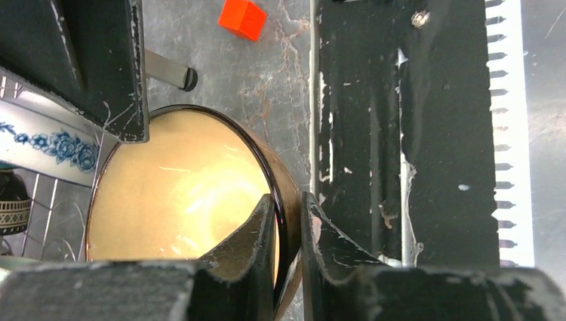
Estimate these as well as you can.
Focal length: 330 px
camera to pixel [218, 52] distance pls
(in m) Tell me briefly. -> From the lens, pixel [218, 52] is about 0.301 m away.
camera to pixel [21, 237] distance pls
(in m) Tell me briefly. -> From the lens, pixel [21, 237] is about 0.365 m away.
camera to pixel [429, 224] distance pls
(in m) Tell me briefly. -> From the lens, pixel [429, 224] is about 0.197 m away.
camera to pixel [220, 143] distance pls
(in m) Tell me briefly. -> From the lens, pixel [220, 143] is about 0.180 m away.
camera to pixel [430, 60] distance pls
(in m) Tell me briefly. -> From the lens, pixel [430, 60] is about 0.204 m away.
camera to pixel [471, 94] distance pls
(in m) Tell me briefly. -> From the lens, pixel [471, 94] is about 0.191 m away.
